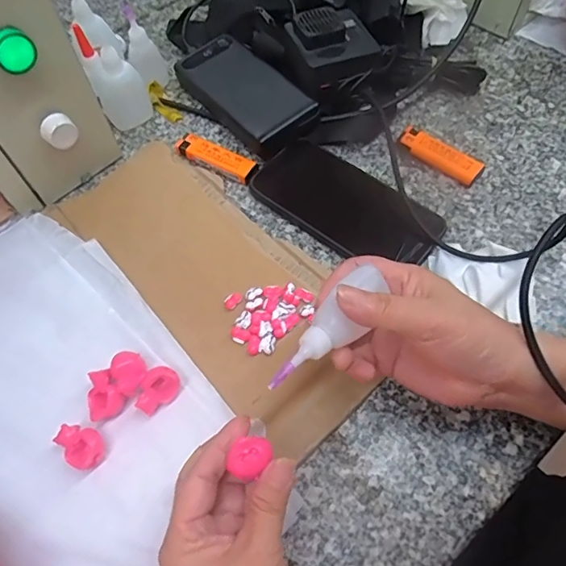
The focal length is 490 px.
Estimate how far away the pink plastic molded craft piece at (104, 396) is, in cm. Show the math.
Edges: (106, 369), (106, 420)
Actual span ≈ 3.5 cm
Apparent span = 420 - 369 = 51 px
Depth = focal length × actual span / apparent span = 490 × 3.5 / 51 = 33.6 cm
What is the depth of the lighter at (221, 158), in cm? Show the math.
Edges: (179, 140), (253, 174)
Actual span ≈ 7.6 cm
Apparent span = √((253 - 179)² + (174 - 140)²) = 81 px
Depth = focal length × actual span / apparent span = 490 × 7.6 / 81 = 46.0 cm
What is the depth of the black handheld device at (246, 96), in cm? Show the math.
Edges: (194, 52), (297, 137)
Actual span ≈ 13.2 cm
Apparent span = √((297 - 194)² + (137 - 52)²) = 134 px
Depth = focal length × actual span / apparent span = 490 × 13.2 / 134 = 48.3 cm
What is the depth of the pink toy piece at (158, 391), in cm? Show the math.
Edges: (172, 369), (143, 412)
Actual span ≈ 3.5 cm
Apparent span = √((172 - 143)² + (412 - 369)²) = 52 px
Depth = focal length × actual span / apparent span = 490 × 3.5 / 52 = 33.0 cm
